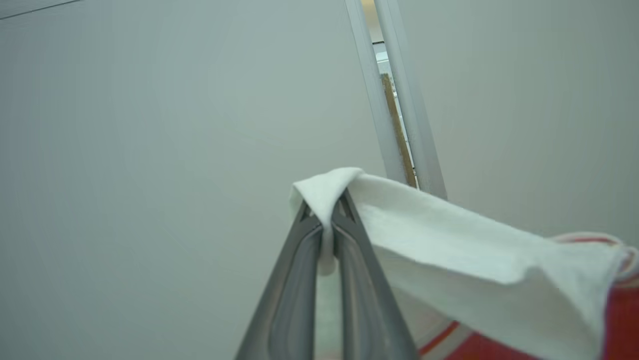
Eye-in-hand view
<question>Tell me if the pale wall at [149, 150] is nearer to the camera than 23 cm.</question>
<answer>no</answer>
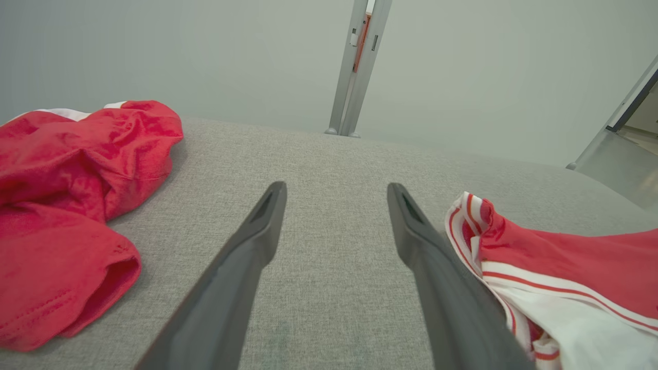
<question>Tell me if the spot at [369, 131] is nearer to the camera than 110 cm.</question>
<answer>yes</answer>
